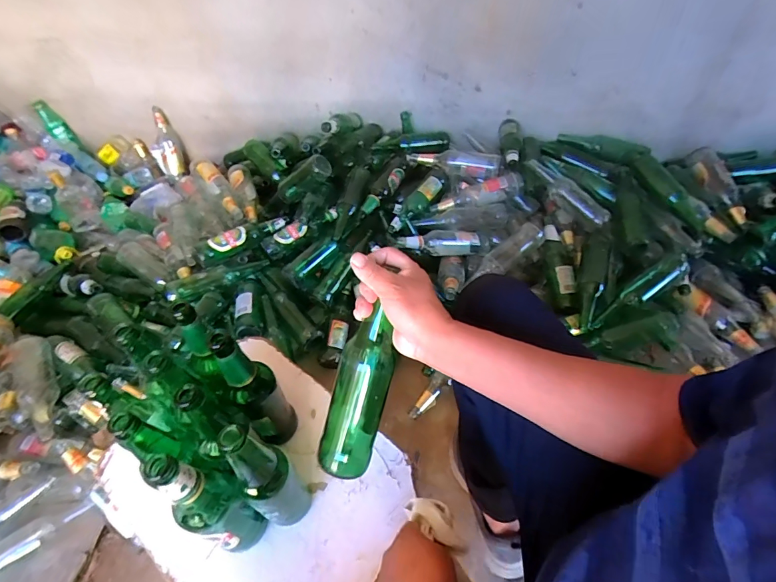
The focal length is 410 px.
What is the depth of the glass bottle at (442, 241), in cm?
110.1
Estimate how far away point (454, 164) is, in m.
1.164
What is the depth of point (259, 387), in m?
0.536
